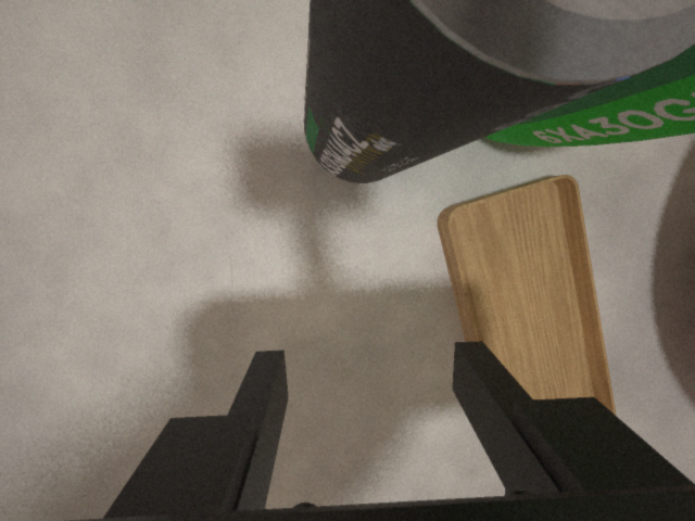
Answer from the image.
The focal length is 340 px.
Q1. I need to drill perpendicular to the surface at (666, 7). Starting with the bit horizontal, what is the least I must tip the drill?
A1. 90°

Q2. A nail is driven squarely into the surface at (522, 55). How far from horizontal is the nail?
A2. 45°

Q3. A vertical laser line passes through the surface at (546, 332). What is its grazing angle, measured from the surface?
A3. 90°

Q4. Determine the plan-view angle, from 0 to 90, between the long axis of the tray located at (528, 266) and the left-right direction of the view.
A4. 74°

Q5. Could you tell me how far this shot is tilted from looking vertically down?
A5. 11°

